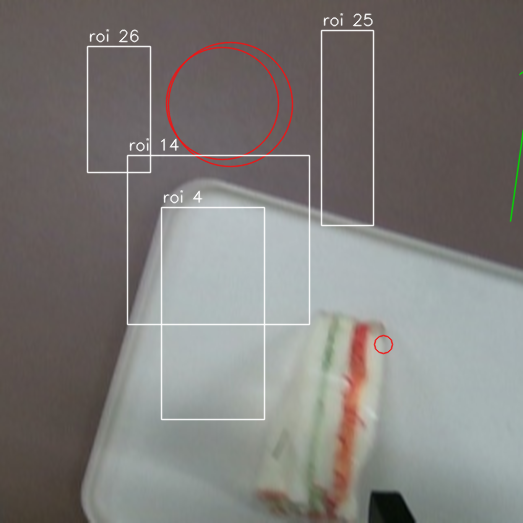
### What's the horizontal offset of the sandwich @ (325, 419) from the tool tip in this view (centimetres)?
right by 6.8

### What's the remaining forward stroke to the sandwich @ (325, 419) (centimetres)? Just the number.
21.1

